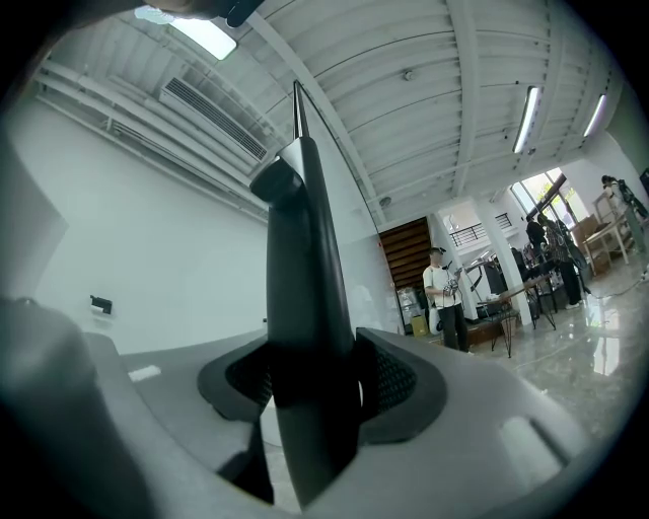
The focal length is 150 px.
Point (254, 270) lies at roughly 183 cm from the camera.
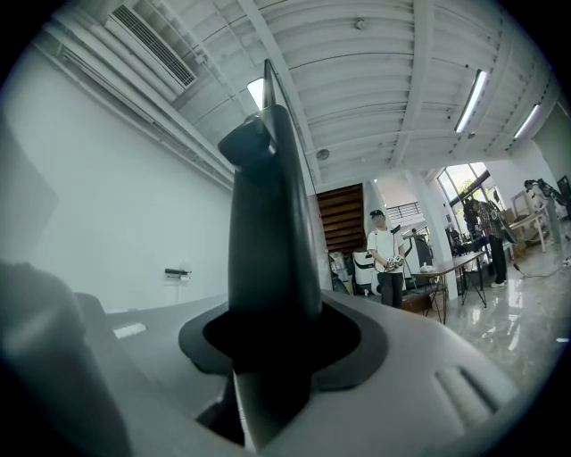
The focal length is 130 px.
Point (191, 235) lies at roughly 145 cm from the camera.
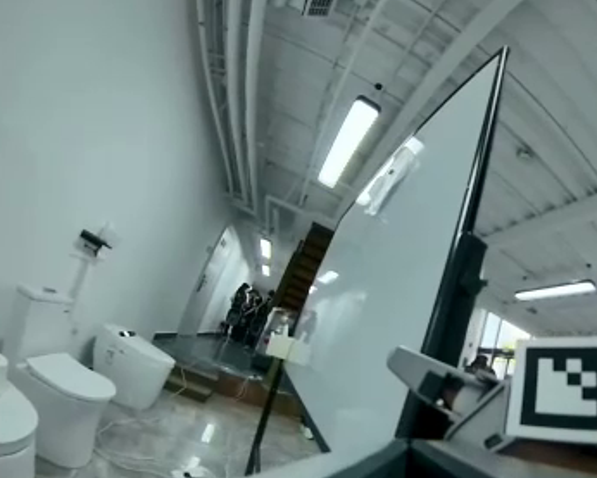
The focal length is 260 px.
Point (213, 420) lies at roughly 206 cm from the camera.
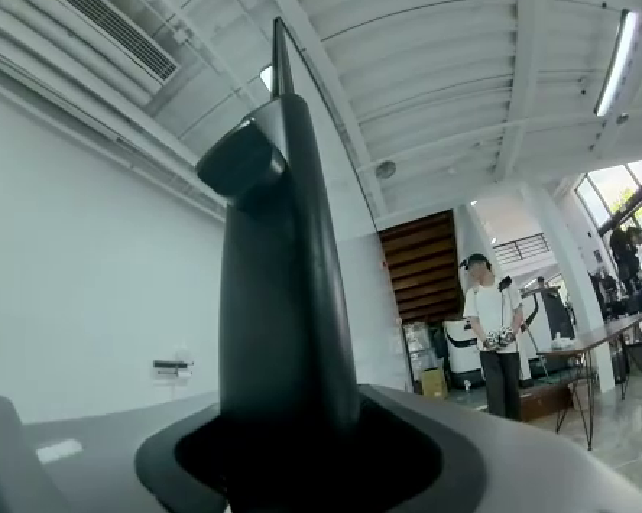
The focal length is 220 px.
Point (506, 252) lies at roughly 268 cm from the camera.
